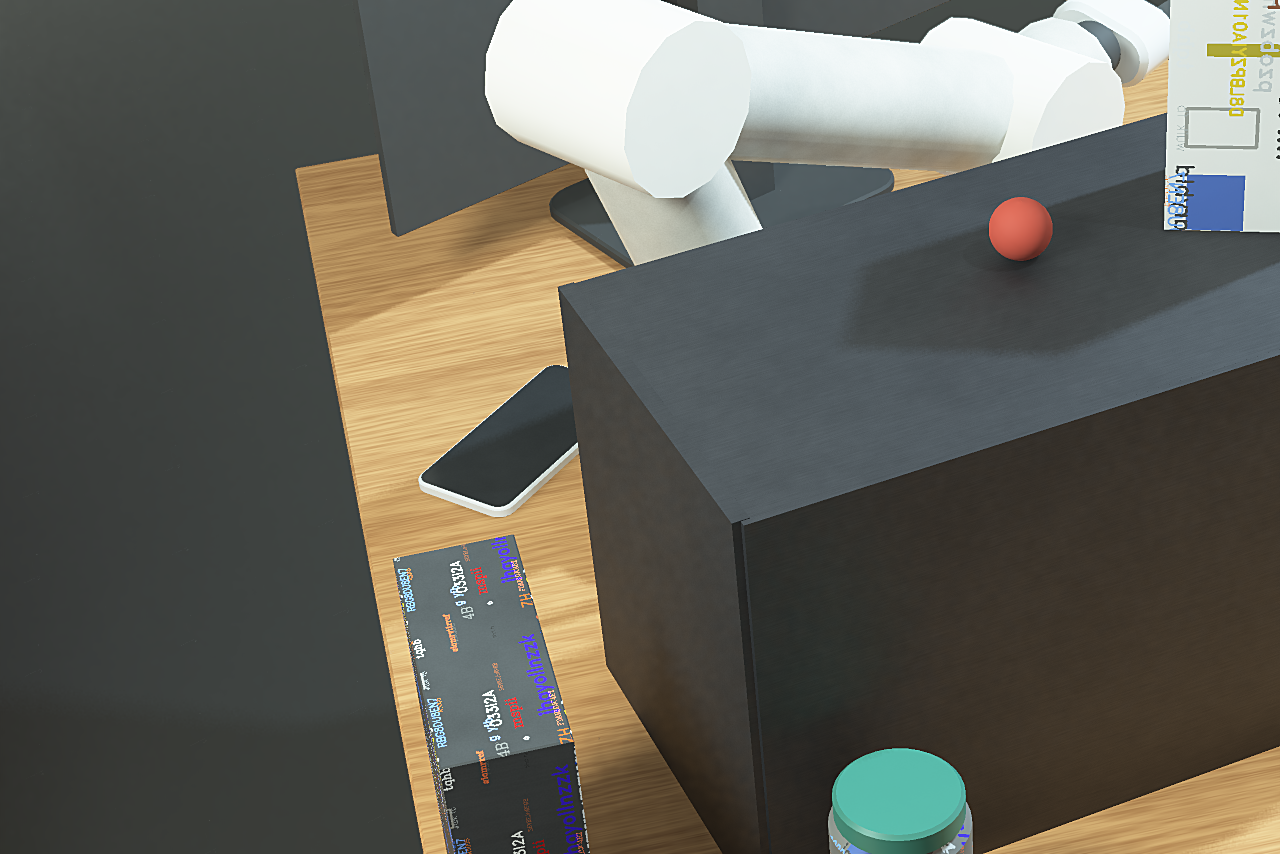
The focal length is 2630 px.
<question>How far is the ball seen at x=1020, y=229 to the phone seen at x=510, y=449?</question>
<answer>Close to 0.47 m.</answer>
<question>Nearer to camera: the phone seen at x=510, y=449, or the ball seen at x=1020, y=229?</question>
<answer>The nearer one is the ball.</answer>
<question>Find the difference in distance from the camera, the spot at x=723, y=11 versus the spot at x=593, y=595.</question>
<answer>About 0.25 m.</answer>
<question>How far would I have to move to get from the spot at x=190, y=365 to the spot at x=865, y=817 in a straight line?</question>
<answer>That's roughly 2.18 m.</answer>
<question>Guess how far the spot at x=865, y=817 is from the lens.</question>
<answer>Roughly 1.24 m.</answer>
<question>Please compute the straight-line distance between the spot at x=744, y=815 and the spot at x=1013, y=653.</question>
<answer>I'd say 0.16 m.</answer>
